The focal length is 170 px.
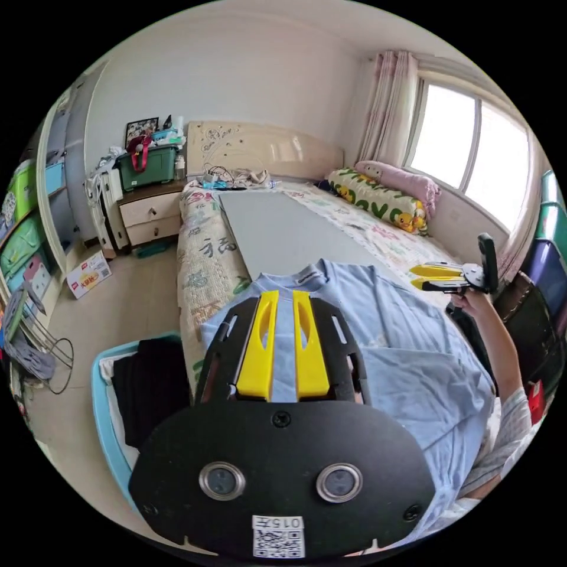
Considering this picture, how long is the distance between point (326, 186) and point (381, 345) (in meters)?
2.290

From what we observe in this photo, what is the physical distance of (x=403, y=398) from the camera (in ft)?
0.813

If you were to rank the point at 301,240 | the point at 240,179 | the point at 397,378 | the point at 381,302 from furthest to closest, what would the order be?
the point at 240,179
the point at 301,240
the point at 381,302
the point at 397,378

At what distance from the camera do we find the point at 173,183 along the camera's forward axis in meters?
1.311

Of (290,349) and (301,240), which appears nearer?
(290,349)

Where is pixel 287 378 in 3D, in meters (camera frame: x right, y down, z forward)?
(0.005, 0.163, 0.277)

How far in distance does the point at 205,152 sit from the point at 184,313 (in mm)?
2168

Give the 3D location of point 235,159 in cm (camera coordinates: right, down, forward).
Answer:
(-64.8, -168.8, 171.3)

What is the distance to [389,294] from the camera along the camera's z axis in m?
0.497

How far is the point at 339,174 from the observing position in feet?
5.912

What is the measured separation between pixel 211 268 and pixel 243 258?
0.112 m

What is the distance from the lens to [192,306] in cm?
40.9

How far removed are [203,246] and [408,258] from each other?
3.606 feet

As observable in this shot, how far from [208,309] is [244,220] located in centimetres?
56.0

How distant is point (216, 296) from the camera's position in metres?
0.433

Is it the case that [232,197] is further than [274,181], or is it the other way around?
[274,181]

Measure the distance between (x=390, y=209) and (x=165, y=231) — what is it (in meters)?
2.316

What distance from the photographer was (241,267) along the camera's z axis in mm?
531

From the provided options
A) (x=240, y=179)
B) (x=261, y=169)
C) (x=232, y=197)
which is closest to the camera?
(x=232, y=197)

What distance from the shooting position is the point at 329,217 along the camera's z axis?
1.086m

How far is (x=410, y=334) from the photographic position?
1.258ft

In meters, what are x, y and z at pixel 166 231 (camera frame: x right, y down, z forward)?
(-1.220, -0.591, 1.384)
